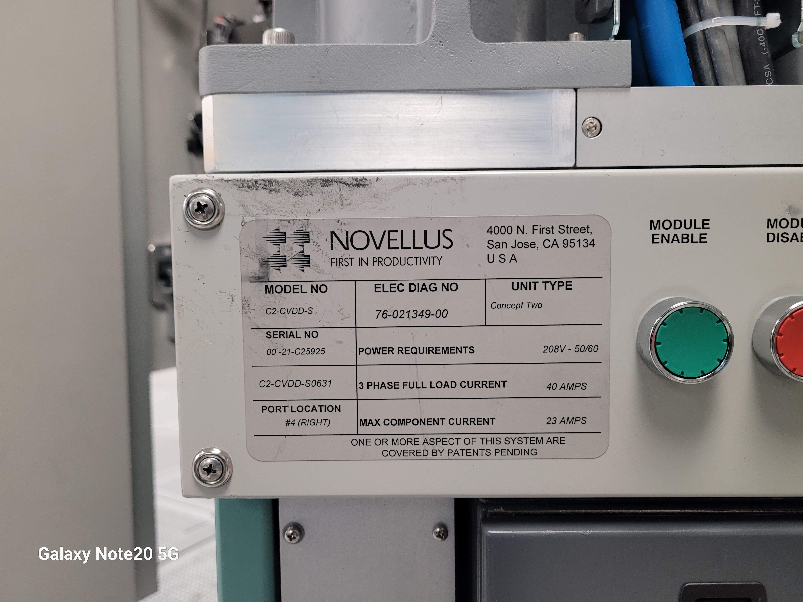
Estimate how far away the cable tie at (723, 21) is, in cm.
25.6
